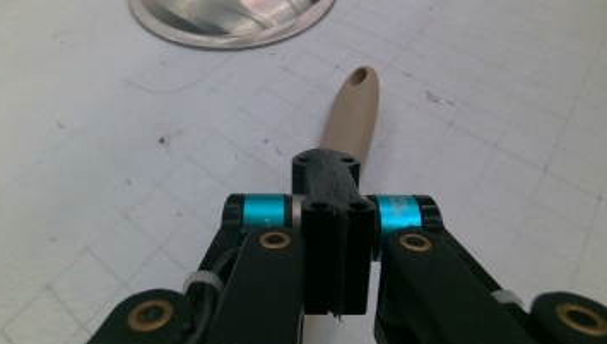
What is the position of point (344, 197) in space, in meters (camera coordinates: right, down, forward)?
(0.008, 0.005, 0.075)

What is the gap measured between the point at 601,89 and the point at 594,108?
0.017m

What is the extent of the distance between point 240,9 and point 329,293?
21.4 centimetres

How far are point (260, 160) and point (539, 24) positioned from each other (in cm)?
20.7

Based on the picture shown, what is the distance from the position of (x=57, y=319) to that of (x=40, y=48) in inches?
6.75

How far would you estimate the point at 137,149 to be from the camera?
182 millimetres

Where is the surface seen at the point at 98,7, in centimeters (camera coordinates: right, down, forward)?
(-14.1, -11.3, 24.5)

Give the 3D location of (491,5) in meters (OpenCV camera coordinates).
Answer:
(0.128, -0.113, 0.255)

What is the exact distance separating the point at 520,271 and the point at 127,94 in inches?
8.27

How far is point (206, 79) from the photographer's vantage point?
8.26 inches

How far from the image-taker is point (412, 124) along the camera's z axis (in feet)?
0.643

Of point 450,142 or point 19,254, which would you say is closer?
point 19,254

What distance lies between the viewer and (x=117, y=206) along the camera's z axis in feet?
0.541

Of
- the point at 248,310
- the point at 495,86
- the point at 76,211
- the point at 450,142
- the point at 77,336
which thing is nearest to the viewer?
the point at 248,310

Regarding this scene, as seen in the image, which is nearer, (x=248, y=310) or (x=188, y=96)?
(x=248, y=310)

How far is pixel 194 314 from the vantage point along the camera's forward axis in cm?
5.3

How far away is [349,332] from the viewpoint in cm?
14.0

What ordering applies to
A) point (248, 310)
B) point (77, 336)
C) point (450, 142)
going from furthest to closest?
point (450, 142)
point (77, 336)
point (248, 310)

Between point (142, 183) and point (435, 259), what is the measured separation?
147mm

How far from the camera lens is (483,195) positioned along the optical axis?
174 millimetres

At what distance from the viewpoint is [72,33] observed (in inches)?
9.03

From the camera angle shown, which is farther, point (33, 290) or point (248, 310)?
point (33, 290)

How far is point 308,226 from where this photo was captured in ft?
0.235
